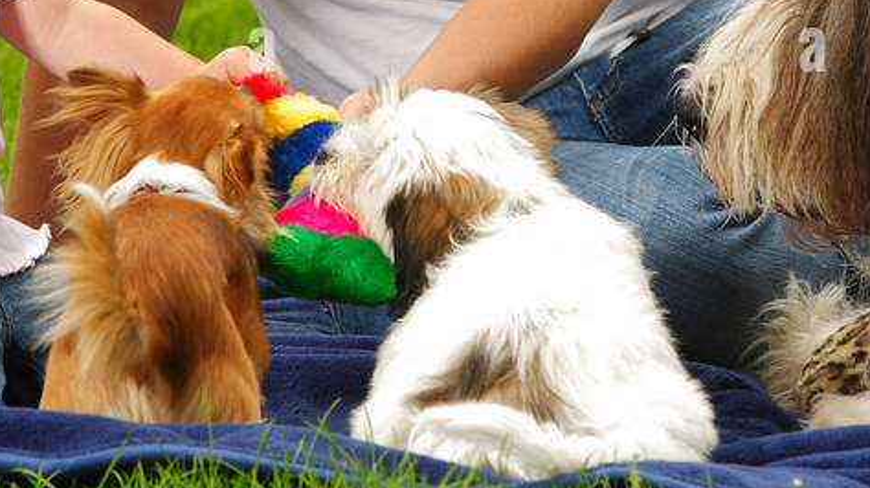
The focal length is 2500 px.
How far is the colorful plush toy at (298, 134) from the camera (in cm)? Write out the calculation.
Edge pixels: (308, 95), (327, 301)
Actual span ≈ 29.2 cm
Span in the image = sqrt((327 - 308)^2 + (301 - 95)^2) = 207 px
Depth = focal length * actual span / span in the image = 2500 * 29.2 / 207 = 352.7 cm
